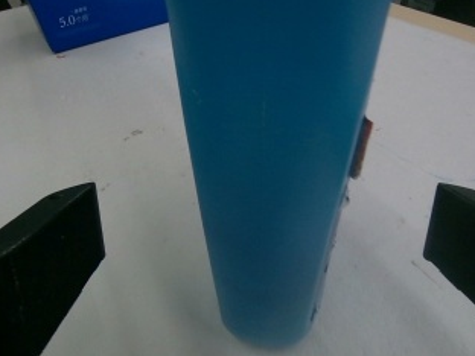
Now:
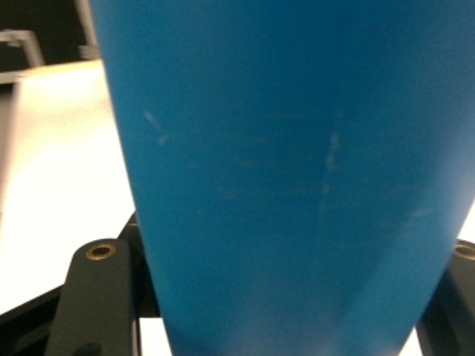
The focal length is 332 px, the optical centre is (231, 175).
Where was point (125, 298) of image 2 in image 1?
on the gripper
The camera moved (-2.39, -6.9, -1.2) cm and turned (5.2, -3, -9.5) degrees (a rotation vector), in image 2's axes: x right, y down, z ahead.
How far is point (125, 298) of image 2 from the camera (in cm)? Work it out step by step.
Same point in image 1: it moves with the camera, so can't triangulate
Depth ≈ 6.4 cm
